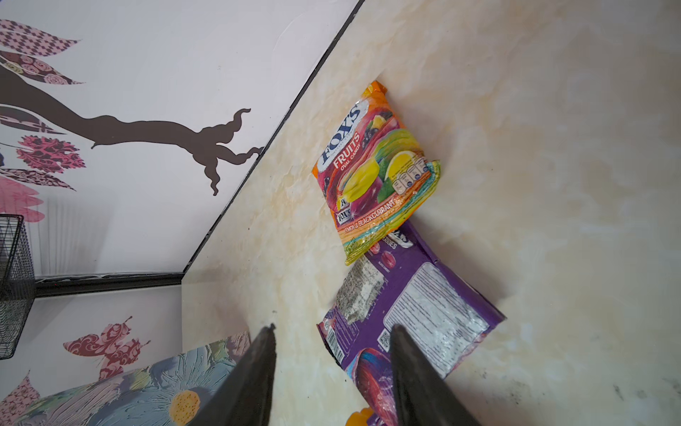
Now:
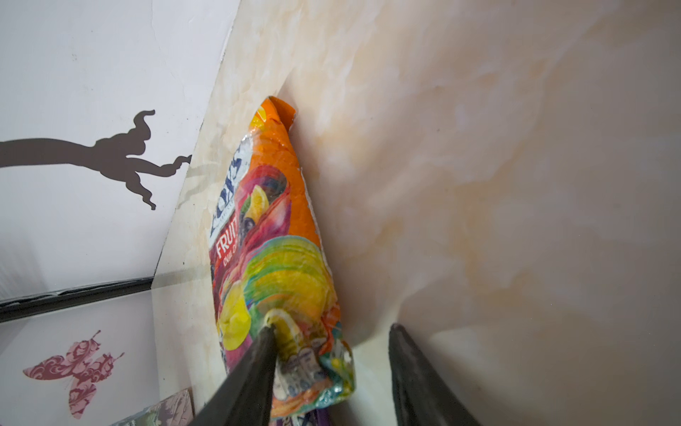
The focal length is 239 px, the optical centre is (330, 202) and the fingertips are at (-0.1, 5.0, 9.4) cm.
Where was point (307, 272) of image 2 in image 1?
[413, 139]
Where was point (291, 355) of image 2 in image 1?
[409, 167]
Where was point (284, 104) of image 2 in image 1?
[381, 85]
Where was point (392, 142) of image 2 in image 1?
[448, 89]
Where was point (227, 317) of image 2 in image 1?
[355, 184]
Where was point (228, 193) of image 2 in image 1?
[343, 133]
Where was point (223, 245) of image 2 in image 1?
[341, 160]
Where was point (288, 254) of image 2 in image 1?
[403, 133]
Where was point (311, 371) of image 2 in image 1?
[421, 167]
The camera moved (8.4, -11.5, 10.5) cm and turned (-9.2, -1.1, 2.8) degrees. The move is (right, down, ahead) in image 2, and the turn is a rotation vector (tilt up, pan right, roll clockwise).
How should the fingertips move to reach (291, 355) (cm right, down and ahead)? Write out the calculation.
Match in image 1: (409, 167)
Lens distortion: small
With the camera's turn undone = (409, 167) rotated by (9.2, 1.1, -2.8) degrees = (414, 122)
Parallax in y = 122 - 355 = -233 px
Pixels from centre = 122 - 202 = -80 px
Depth = (focal length * move down - pixels from centre * move ahead) / parallax = (239 * (-11.5) - (-80) * 10.5) / (-233) = (-2748.5 - (-840)) / (-233) = -1908.5 / (-233) = 8.2 cm
Right of the camera ≈ -1.3 cm
Down from the camera ≈ 4.9 cm
Offset = (right, down, depth) - fingertips = (-1.3, 4.9, 8.2) - (-0.1, 5.0, 9.4) = (-1.2, -0.1, -1.2) cm
If I closed now, would that point be between the fingertips? yes
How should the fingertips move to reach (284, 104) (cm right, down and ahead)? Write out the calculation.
Match in image 1: (381, 85)
Lens distortion: small
With the camera's turn undone = (381, 85) rotated by (9.2, 1.1, -2.8) degrees = (384, 29)
Parallax in x = 384 - 284 = 100 px
Pixels from centre = 384 - 330 = 54 px
Depth = (focal length * move right - pixels from centre * move ahead) / parallax = (239 * 8.4 - 54 * 10.5) / 100 = (2007.6 - 567) / 100 = 1440.6 / 100 = 14.4 cm
Right of the camera ≈ -2.8 cm
Down from the camera ≈ -5.5 cm
Offset = (right, down, depth) - fingertips = (-2.8, -5.5, 14.4) - (-0.1, 5.0, 9.4) = (-2.7, -10.5, 5.0) cm
If I closed now, would that point be between the fingertips? no
